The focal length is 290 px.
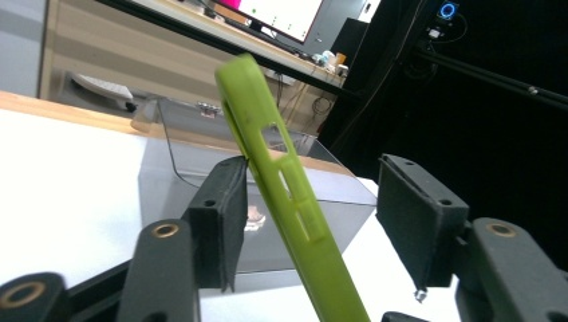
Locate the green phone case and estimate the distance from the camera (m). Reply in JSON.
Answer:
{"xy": [295, 201], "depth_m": 0.088}

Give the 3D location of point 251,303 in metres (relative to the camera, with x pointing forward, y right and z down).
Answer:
(0.256, -0.029, 0.127)

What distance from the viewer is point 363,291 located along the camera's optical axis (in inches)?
13.27

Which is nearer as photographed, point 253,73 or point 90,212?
point 253,73

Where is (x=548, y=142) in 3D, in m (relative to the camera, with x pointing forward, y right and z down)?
(1.023, 0.942, -0.062)

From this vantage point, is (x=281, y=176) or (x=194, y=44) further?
(x=194, y=44)

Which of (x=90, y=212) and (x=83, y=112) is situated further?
(x=83, y=112)

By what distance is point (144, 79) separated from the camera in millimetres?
1358

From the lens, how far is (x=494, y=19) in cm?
122.4

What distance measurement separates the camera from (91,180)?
302mm

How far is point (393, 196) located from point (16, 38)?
1486mm

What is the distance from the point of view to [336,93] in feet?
4.747

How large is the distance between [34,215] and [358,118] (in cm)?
145.7

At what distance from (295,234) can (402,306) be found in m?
0.328

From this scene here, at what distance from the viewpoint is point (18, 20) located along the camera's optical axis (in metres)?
1.043

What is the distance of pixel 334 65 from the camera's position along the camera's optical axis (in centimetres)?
195.4

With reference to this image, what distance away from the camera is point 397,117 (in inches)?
62.89

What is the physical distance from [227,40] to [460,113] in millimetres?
1073
